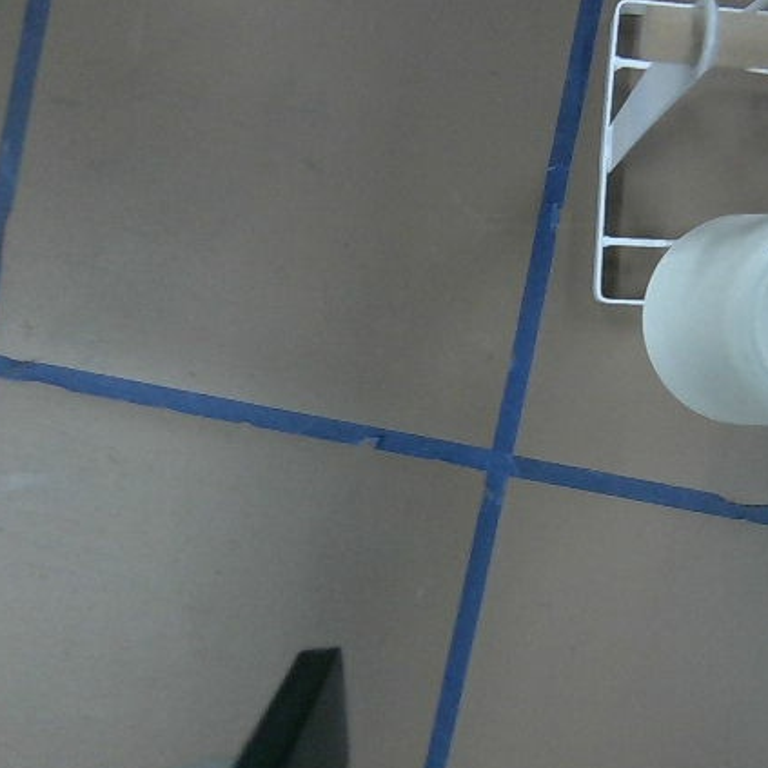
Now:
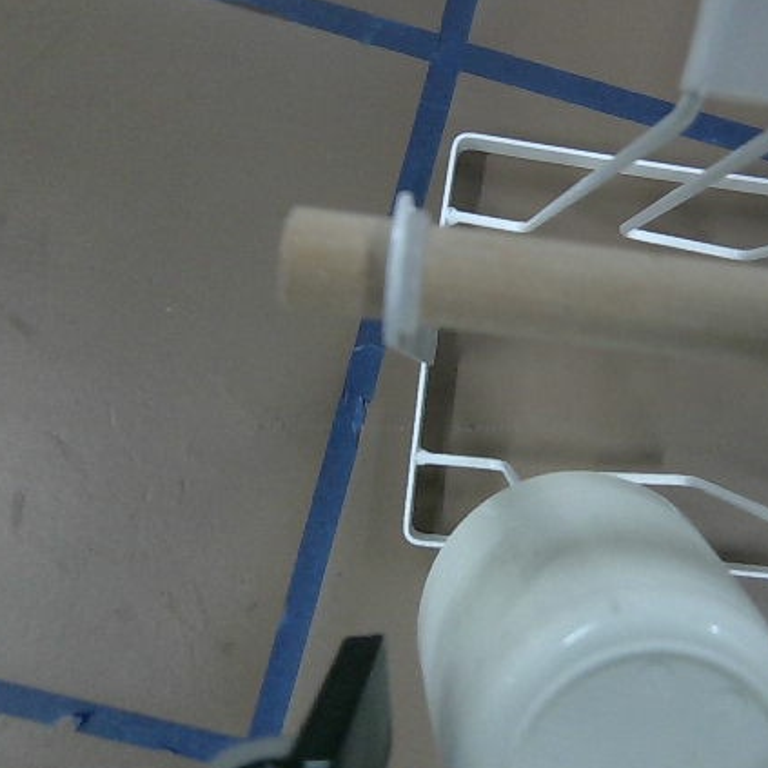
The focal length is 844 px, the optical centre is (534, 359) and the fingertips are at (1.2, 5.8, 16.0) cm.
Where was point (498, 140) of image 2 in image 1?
[650, 3]
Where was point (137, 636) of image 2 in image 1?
[412, 380]
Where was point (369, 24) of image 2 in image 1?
out of view
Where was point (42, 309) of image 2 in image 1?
[326, 154]
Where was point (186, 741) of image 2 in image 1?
[450, 452]
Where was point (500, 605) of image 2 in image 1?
[732, 254]
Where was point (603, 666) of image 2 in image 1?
out of view
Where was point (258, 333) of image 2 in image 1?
[479, 160]
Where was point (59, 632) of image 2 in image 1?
[357, 381]
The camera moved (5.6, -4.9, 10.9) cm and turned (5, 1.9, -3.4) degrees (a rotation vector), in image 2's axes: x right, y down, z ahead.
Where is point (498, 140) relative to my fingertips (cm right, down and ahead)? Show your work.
Same point in image 1: (650, 3)
Lens distortion: small
Corrected for the turn = (650, 3) rotated by (-5, -1.9, 3.4) degrees = (636, 94)
Parallax in x = 636 - 498 = 138 px
Pixels from centre = 636 - 534 = 102 px
Depth = (focal length × move right - pixels from centre × move ahead) / parallax = (844 × 5.6 - 102 × 10.9) / 138 = (4726.4 - 1111.8) / 138 = 3614.6 / 138 = 26.2 cm
Right of the camera = (x - centre x) × depth / focal length = (498 - 534) × 26.2 / 844 = -1.1 cm
Down from the camera = (y - centre y) × depth / focal length = (140 - 359) × 26.2 / 844 = -6.8 cm
Offset = (right, down, depth) - fingertips = (-1.1, -6.8, 26.2) - (1.2, 5.8, 16.0) = (-2.3, -12.6, 10.2) cm
Would closing now pinch that exact spot? no
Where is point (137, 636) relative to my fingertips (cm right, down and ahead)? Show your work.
Same point in image 1: (412, 380)
Lens distortion: small
Corrected for the turn = (412, 380) rotated by (-5, -1.9, 3.4) degrees = (379, 446)
Parallax in x = 379 - 137 = 242 px
Pixels from centre = 379 - 534 = -155 px
Depth = (focal length × move right - pixels from centre × move ahead) / parallax = (844 × 5.6 - (-155) × 10.9) / 242 = (4726.4 - (-1689.5)) / 242 = 6415.9 / 242 = 26.5 cm
Right of the camera = (x - centre x) × depth / focal length = (137 - 534) × 26.5 / 844 = -12.5 cm
Down from the camera = (y - centre y) × depth / focal length = (636 - 359) × 26.5 / 844 = 8.7 cm
Offset = (right, down, depth) - fingertips = (-12.5, 8.7, 26.5) - (1.2, 5.8, 16.0) = (-13.7, 2.9, 10.5) cm
Would closing now pinch that exact spot? no
